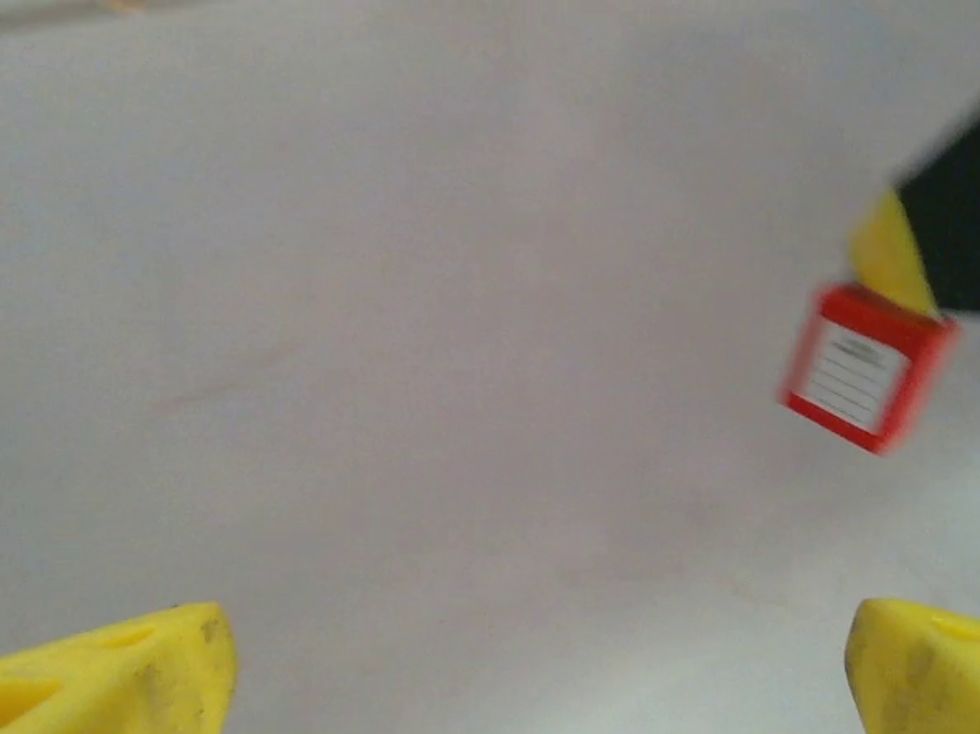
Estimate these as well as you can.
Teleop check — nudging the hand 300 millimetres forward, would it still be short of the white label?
no
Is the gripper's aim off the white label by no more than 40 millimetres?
no
